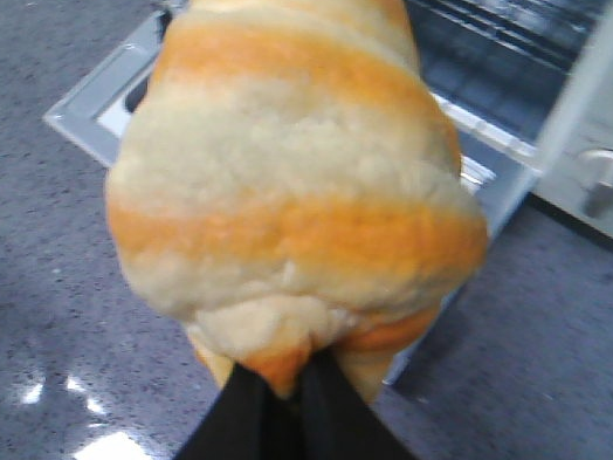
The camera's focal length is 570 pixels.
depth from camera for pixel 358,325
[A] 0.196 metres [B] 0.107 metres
B
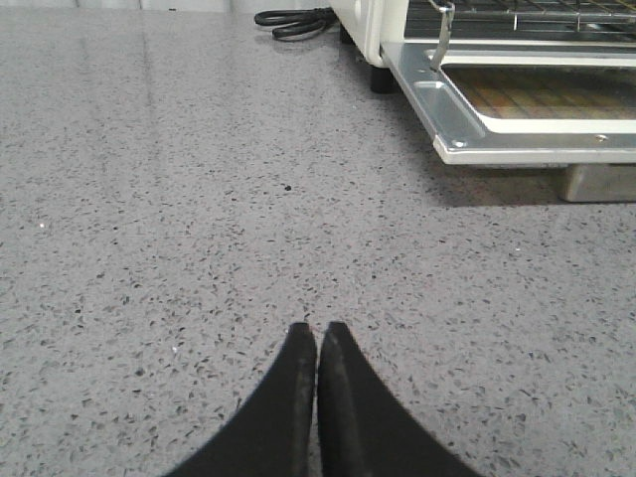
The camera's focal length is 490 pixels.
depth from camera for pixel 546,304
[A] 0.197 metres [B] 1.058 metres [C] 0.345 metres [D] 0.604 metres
A
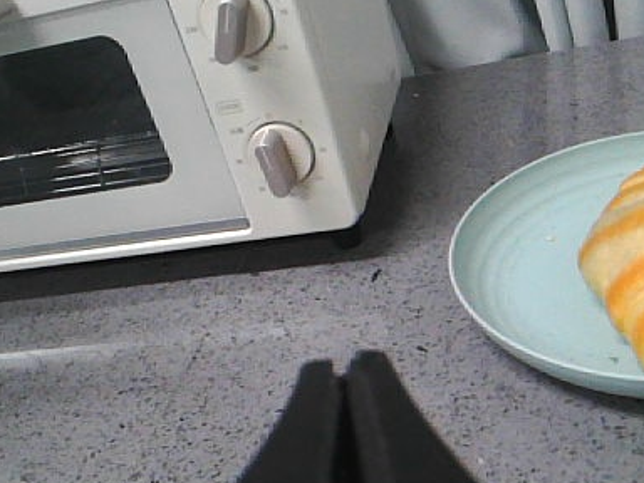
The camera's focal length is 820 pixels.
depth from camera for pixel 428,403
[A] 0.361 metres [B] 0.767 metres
A
